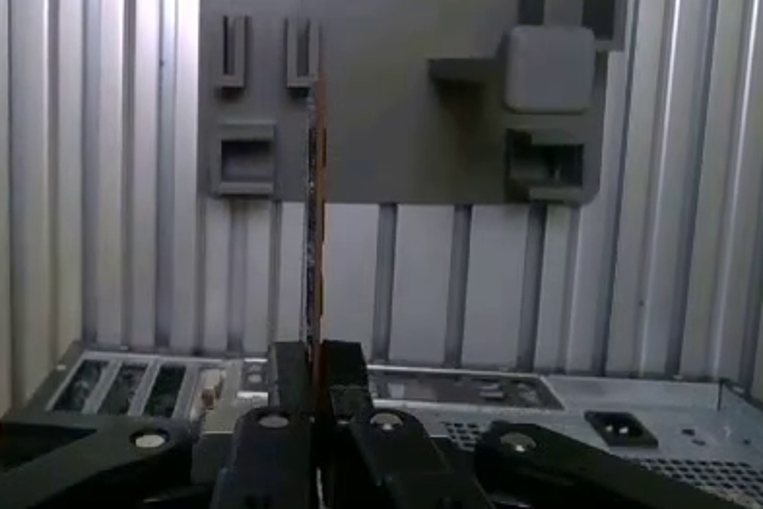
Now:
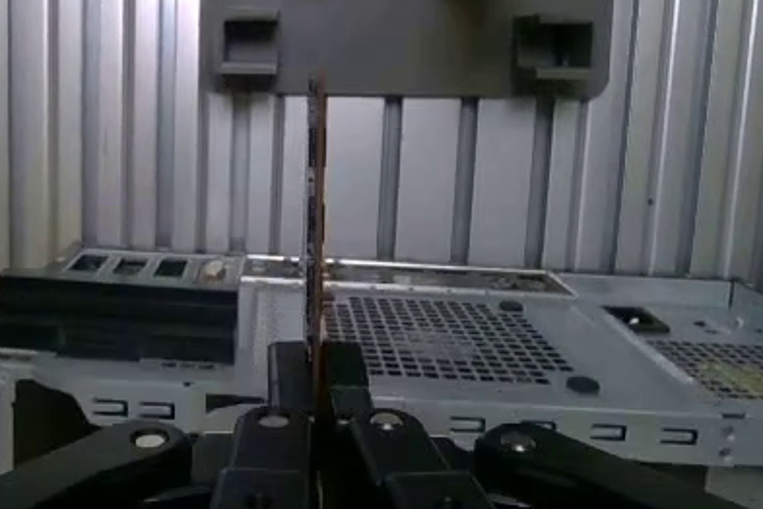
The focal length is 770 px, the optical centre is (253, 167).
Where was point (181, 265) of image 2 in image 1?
[180, 372]
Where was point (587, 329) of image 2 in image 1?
hidden
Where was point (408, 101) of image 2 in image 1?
[403, 207]
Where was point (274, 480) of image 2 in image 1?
on the gripper
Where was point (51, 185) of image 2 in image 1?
[51, 286]
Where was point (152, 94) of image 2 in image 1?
[150, 199]
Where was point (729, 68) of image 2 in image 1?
[718, 176]
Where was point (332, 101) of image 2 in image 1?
[328, 207]
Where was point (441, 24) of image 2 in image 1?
[435, 133]
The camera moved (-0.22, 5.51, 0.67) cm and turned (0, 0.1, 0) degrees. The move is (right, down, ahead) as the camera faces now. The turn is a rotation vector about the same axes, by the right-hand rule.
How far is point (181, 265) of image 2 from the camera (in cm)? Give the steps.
Same point in image 1: (180, 372)
Lens distortion: small
Corrected for the turn = (180, 372) rotated by (0, -0.1, 0) degrees = (179, 372)
Shift in y = 372 - 265 = 107 px
Pixels from centre = 372 - 167 = 205 px
Depth = (focal length * move down - pixels from centre * move ahead) / shift = (770 * 5.51 - 205 * 0.67) / 107 = (4242.7 - 137.35) / 107 = 4105.35 / 107 = 38.4 cm
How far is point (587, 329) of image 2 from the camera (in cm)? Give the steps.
Same point in image 1: hidden, so can't triangulate
Depth: about 31.3 cm
